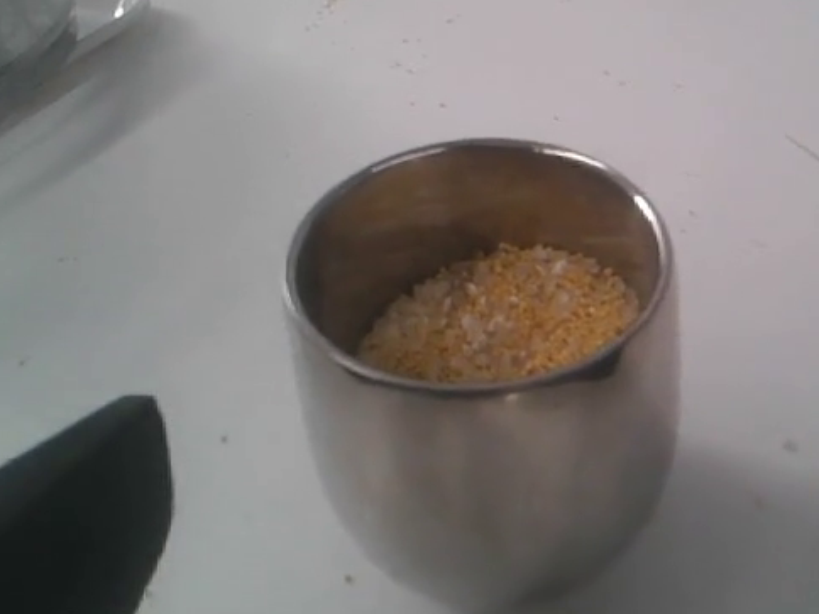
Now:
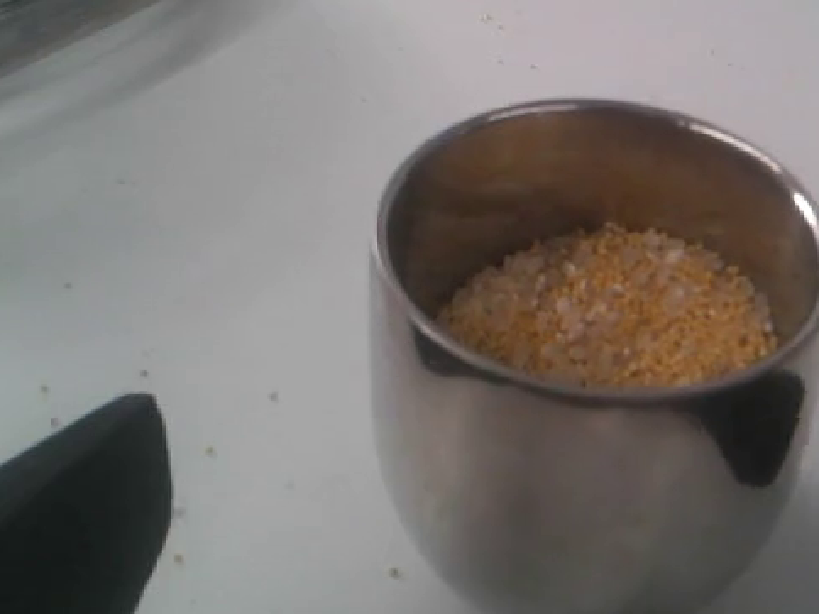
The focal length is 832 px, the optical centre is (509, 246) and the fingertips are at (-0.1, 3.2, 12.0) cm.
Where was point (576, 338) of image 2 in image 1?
[480, 348]
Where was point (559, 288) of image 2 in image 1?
[463, 306]
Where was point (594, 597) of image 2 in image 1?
[518, 564]
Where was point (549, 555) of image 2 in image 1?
[472, 534]
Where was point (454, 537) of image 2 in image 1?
[392, 536]
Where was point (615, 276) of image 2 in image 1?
[510, 290]
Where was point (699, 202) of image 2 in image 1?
[571, 216]
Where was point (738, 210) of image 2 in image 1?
[602, 218]
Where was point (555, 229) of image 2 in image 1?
[458, 255]
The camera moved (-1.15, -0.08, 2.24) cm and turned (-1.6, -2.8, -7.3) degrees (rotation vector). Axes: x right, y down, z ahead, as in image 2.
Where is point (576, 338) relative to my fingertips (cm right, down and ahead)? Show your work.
Match in image 1: (480, 348)
Lens distortion: small
Corrected for the turn = (480, 348) rotated by (1.6, 2.8, 7.3) degrees = (509, 323)
Disparity in x = 509 - 576 = -67 px
Pixels from centre = 509 - 509 = 0 px
Depth = (focal length * move right - pixels from centre * move ahead) / disparity = (832 * (-1.15) - 0 * 2.24) / (-67) = (-956.8 - 0) / (-67) = -956.8 / (-67) = 14.3 cm
Right of the camera = (x - centre x) * depth / focal length = (576 - 509) * 14.3 / 832 = 1.2 cm
Down from the camera = (y - centre y) * depth / focal length = (338 - 246) * 14.3 / 832 = 1.6 cm
From the fingertips = (right, down, depth) - fingertips = (1.2, 1.6, 14.3) - (-0.1, 3.2, 12.0) = (1.3, -1.6, 2.3) cm
If I closed now, would that point be between the fingertips? no
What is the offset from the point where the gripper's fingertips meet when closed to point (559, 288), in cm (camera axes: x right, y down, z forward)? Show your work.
Match in image 1: (463, 306)
Lens distortion: small
Corrected for the turn = (463, 306) rotated by (1.6, 2.8, 7.3) degrees = (498, 279)
Disparity in x = 498 - 559 = -61 px
Pixels from centre = 498 - 509 = -11 px
Depth = (focal length * move right - pixels from centre * move ahead) / disparity = (832 * (-1.15) - (-11) * 2.24) / (-61) = (-956.8 - (-24.64)) / (-61) = -932.16 / (-61) = 15.3 cm
Right of the camera = (x - centre x) * depth / focal length = (559 - 509) * 15.3 / 832 = 0.9 cm
Down from the camera = (y - centre y) * depth / focal length = (288 - 246) * 15.3 / 832 = 0.8 cm
From the fingertips = (right, down, depth) - fingertips = (0.9, 0.8, 15.3) - (-0.1, 3.2, 12.0) = (1.0, -2.4, 3.3) cm
If I closed now, would that point be between the fingertips? no
